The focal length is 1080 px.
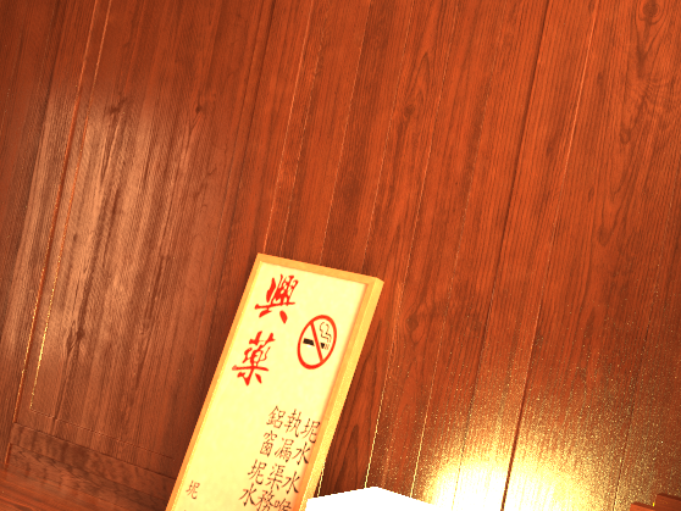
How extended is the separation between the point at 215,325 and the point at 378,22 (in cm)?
93

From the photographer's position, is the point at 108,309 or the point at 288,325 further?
the point at 108,309

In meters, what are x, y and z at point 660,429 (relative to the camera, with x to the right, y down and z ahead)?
(0.70, 0.38, 2.32)

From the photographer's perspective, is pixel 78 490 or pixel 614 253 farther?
pixel 78 490

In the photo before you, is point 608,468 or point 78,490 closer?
point 608,468

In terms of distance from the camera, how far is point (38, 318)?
11.0 ft

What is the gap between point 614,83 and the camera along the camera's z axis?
8.04ft

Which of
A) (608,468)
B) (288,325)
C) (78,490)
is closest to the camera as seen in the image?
(608,468)

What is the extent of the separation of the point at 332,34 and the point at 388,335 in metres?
0.82

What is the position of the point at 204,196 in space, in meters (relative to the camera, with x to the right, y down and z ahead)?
(-0.38, -0.17, 3.07)

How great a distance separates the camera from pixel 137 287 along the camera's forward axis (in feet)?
10.4

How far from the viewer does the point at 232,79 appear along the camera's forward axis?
10.0 ft

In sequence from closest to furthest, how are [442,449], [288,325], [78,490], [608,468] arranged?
[608,468] < [442,449] < [288,325] < [78,490]

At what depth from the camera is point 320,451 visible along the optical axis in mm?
2592

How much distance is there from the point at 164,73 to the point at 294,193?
614 mm

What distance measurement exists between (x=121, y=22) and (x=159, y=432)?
1236 millimetres

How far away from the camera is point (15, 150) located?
3.49 m

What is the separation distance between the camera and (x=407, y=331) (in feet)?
8.80

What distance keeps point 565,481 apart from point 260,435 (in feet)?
2.51

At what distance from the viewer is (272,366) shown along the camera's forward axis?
2763mm

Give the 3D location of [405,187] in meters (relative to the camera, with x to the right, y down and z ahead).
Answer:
(0.17, -0.17, 2.72)

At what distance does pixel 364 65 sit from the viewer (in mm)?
2821

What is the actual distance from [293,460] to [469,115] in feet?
3.11
